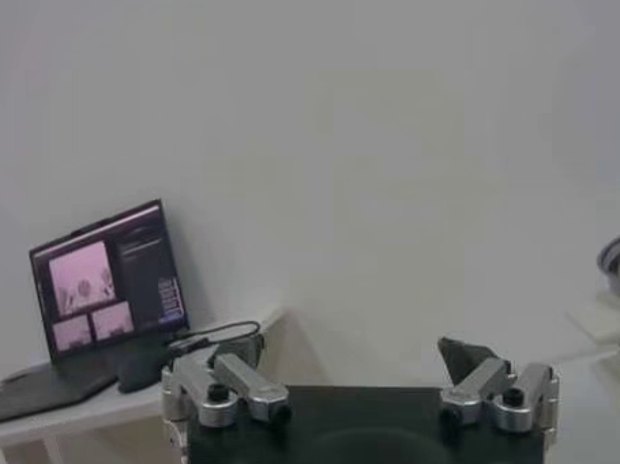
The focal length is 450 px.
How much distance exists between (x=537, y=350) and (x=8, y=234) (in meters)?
1.123

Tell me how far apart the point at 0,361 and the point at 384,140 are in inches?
41.82

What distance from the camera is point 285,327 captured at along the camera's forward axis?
0.833 meters

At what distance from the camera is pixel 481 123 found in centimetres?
66.9

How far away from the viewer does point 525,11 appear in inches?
24.79

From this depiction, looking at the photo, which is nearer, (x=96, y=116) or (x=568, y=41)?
(x=568, y=41)

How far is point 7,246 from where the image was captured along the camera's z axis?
1.063 meters

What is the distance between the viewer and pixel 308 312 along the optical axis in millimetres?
812

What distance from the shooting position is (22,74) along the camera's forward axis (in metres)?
0.985

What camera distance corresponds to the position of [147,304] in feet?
2.941

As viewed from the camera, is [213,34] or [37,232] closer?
[213,34]

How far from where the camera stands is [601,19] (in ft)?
1.950

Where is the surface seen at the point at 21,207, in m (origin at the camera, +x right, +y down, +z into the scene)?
(-0.643, -0.055, 1.033)

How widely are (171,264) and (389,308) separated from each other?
1.382ft

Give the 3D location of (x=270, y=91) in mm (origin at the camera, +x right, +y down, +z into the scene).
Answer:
(-68, -245, 789)

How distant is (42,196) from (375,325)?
30.39 inches

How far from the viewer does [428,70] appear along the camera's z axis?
0.689 meters

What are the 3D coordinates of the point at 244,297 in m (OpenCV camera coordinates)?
(-0.122, 0.124, 0.857)

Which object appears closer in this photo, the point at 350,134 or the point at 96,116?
the point at 350,134

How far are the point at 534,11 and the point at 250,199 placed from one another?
0.543m

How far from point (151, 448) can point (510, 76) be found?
0.990 metres

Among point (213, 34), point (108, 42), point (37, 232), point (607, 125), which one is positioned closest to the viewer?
point (607, 125)

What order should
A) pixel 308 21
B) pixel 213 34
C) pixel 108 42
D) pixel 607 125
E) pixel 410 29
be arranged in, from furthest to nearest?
pixel 108 42
pixel 213 34
pixel 308 21
pixel 410 29
pixel 607 125
